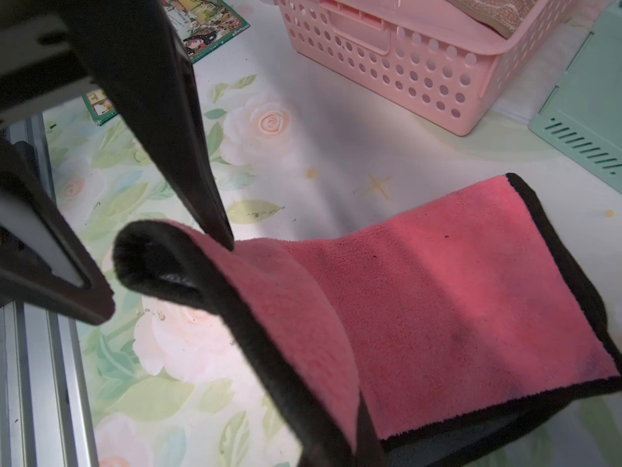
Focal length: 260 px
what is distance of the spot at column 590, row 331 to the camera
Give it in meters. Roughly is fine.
I'd say 0.15 m.
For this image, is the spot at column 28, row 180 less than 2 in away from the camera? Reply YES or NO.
NO
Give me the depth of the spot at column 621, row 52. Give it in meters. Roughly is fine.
About 0.14 m from the camera.
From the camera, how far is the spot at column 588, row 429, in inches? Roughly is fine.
Somewhere near 5 in.
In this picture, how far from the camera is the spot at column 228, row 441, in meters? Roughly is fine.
About 0.18 m.
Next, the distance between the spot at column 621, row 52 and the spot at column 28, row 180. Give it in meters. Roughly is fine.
My estimate is 0.28 m.
